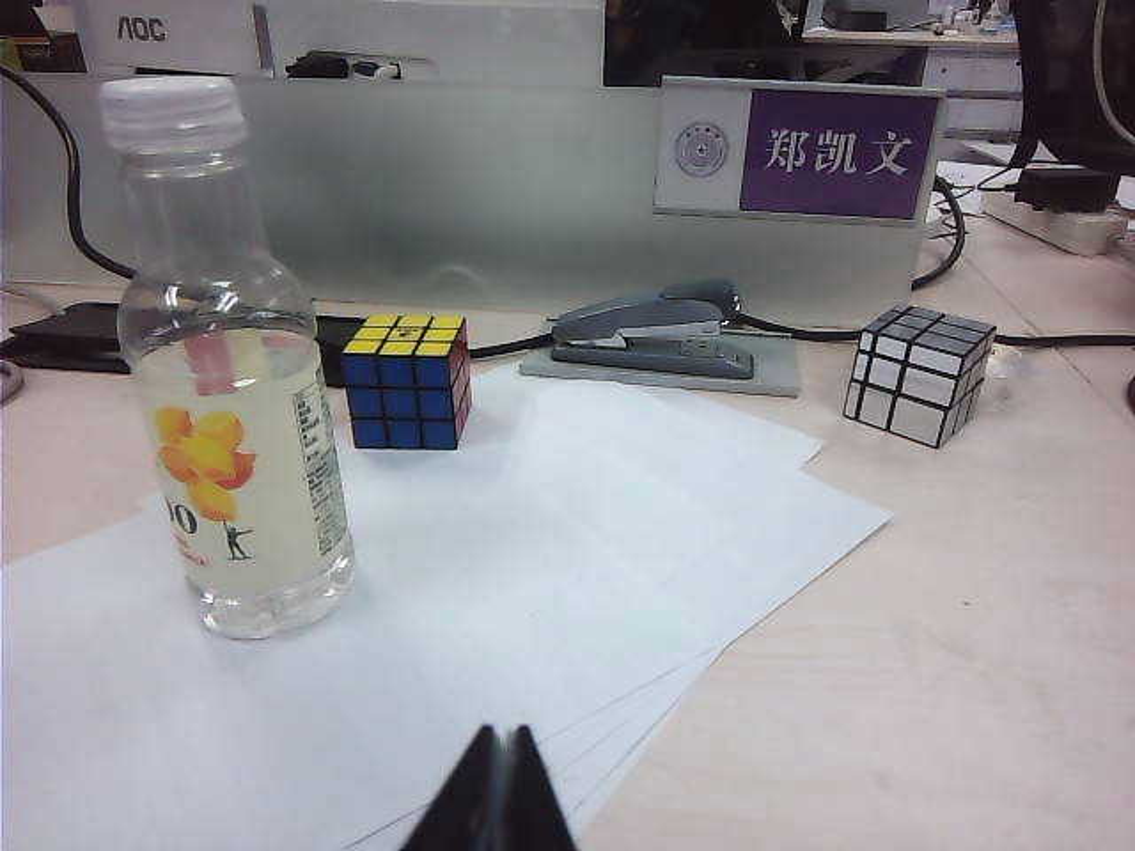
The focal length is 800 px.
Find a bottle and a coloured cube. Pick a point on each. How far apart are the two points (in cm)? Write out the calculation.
Bottle: pixel (229, 382), depth ≈ 26.7 cm
Coloured cube: pixel (407, 378), depth ≈ 42.4 cm
Gap across the image ≈ 2.7 cm
Depth gap = 42.4 − 26.7 = 15.7 cm
Total distance = √(gap across the image² + depth gap²) = √(2.7² + 15.7²) = 15.9 cm
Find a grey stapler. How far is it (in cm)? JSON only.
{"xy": [653, 335], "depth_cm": 52.6}
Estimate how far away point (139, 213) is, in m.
0.25
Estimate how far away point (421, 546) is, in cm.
36.8
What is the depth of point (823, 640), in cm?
32.0
